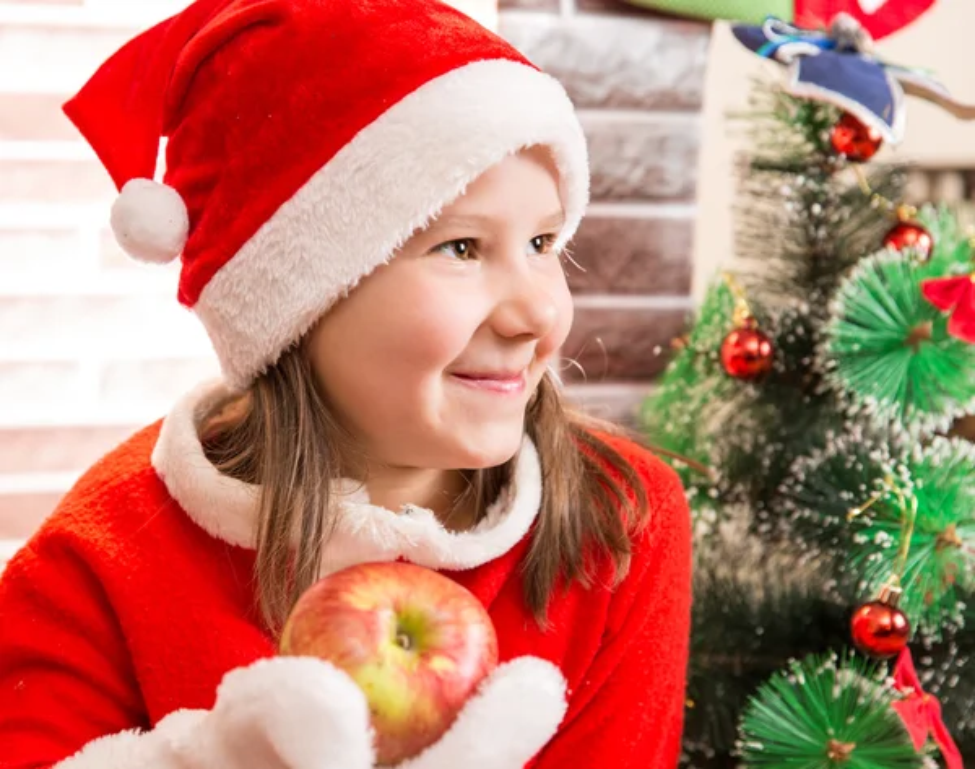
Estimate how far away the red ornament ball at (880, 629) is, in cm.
103.9
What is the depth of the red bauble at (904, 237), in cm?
108.4
